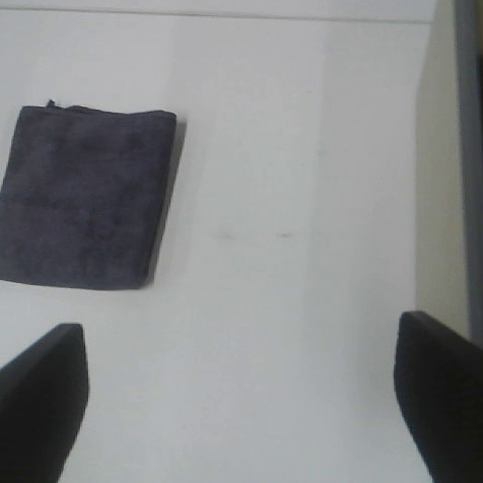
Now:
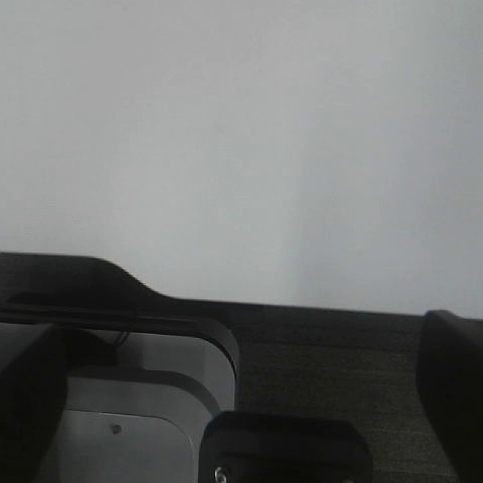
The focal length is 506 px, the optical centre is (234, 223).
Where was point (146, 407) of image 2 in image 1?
out of view
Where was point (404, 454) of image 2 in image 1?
out of view
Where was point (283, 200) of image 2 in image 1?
out of view
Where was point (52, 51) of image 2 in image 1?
[127, 441]
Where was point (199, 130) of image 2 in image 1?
out of view
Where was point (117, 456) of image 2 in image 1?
out of view
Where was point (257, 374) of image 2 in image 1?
out of view
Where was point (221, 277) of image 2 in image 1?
out of view
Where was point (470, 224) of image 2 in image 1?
out of view
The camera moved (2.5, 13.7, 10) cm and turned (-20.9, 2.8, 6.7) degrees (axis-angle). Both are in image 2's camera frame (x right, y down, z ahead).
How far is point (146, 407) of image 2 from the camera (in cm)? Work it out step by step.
Match in image 1: out of view, so can't triangulate
Depth ~ 52.9 cm
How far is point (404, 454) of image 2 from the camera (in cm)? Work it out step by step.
Match in image 1: out of view, so can't triangulate
Depth ~ 127.5 cm
